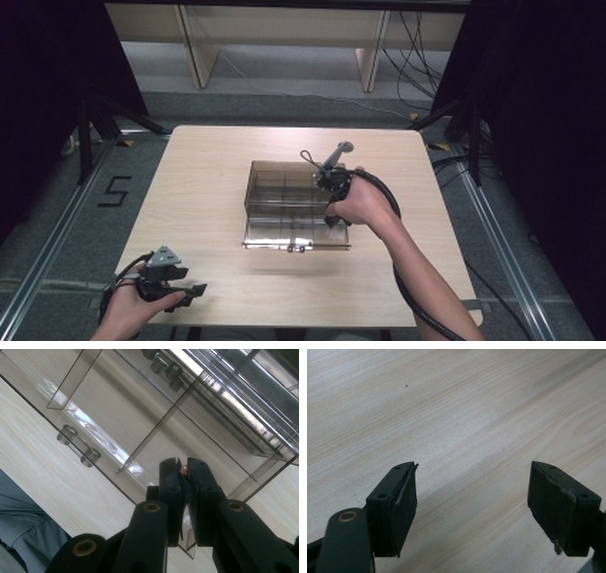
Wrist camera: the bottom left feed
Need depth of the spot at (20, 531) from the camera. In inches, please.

Estimated at 11.9 inches.

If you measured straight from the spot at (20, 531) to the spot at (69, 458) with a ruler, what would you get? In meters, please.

approx 0.149 meters

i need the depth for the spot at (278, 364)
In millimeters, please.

185 millimeters or so.

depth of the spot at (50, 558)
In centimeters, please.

Around 32.4 centimeters.

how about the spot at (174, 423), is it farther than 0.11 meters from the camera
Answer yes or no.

yes

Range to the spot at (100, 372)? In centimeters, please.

22.6 centimeters from the camera.

